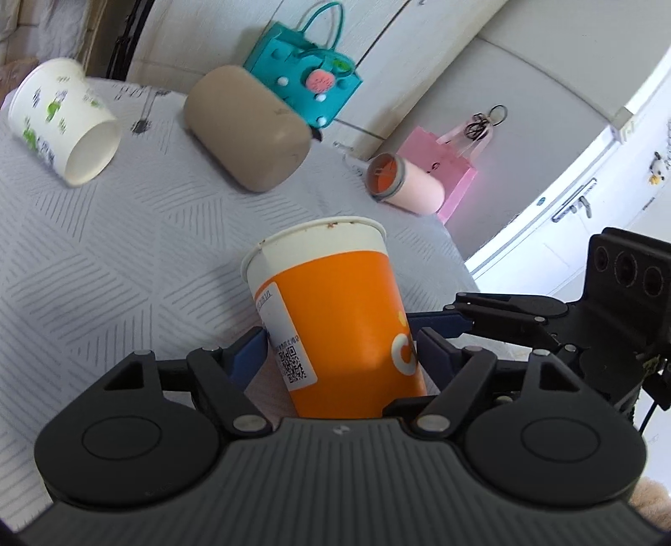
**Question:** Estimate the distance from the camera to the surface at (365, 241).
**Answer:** about 0.145 meters

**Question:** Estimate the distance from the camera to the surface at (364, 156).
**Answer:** about 1.303 meters

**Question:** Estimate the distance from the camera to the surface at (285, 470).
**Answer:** about 0.046 meters

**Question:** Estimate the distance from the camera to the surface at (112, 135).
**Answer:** about 0.155 meters

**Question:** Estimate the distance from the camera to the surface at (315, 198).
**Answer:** about 0.310 meters

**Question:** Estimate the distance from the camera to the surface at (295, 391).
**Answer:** about 0.132 meters

